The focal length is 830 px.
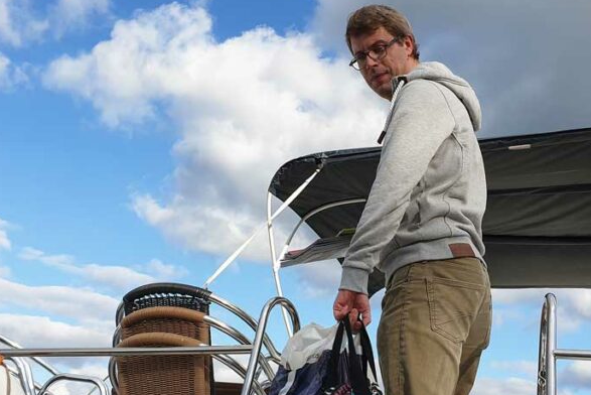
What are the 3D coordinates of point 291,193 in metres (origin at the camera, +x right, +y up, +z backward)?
(-0.02, 0.02, -5.83)

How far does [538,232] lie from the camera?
19.9 ft

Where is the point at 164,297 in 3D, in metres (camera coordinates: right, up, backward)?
(-0.45, -0.35, -2.98)

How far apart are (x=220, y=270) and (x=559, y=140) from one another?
227cm

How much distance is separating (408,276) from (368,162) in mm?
3443

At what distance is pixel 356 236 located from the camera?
2007mm

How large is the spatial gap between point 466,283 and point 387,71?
67 centimetres

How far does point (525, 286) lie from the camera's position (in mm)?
6584

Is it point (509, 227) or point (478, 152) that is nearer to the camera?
point (478, 152)

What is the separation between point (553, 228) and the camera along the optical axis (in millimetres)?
5985

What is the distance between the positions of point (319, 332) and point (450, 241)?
1.52ft

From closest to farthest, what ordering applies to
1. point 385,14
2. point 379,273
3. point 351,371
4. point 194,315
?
1. point 351,371
2. point 385,14
3. point 194,315
4. point 379,273

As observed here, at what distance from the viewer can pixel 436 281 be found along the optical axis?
1990 millimetres

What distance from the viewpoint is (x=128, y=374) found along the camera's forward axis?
293 centimetres

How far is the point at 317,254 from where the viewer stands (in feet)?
9.12

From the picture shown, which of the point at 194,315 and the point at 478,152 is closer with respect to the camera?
the point at 478,152

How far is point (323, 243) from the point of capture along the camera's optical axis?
9.11 feet

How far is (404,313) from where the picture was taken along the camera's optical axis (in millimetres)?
1972

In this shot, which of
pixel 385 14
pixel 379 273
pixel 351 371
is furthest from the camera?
pixel 379 273

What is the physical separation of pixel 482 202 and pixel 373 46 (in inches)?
21.0

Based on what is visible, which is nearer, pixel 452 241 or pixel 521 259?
pixel 452 241

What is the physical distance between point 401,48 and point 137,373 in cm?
144

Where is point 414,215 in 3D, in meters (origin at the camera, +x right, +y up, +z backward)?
(0.30, -0.04, -2.09)
